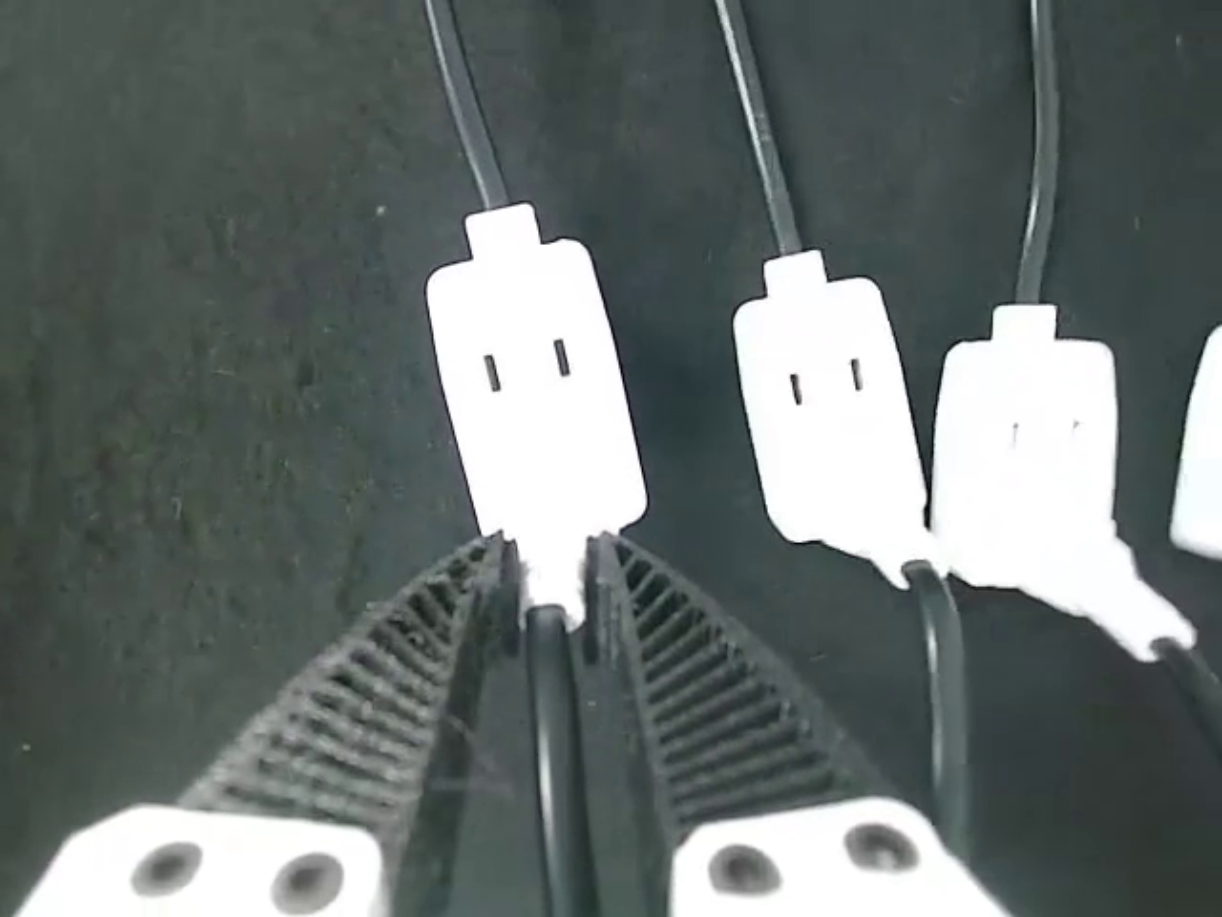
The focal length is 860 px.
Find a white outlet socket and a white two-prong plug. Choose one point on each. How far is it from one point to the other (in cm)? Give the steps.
White outlet socket: pixel (537, 409), depth ≈ 14.0 cm
White two-prong plug: pixel (556, 587), depth ≈ 13.4 cm
Offset in the image plane ≈ 2.8 cm
Depth offset = 14.0 − 13.4 = 0.6 cm
Straight-line distance = √(offset in the image plane² + depth offset²) = √(2.8² + 0.6²) = 2.9 cm
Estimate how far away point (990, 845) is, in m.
0.200
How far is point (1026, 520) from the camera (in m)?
0.169
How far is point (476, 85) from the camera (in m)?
0.183
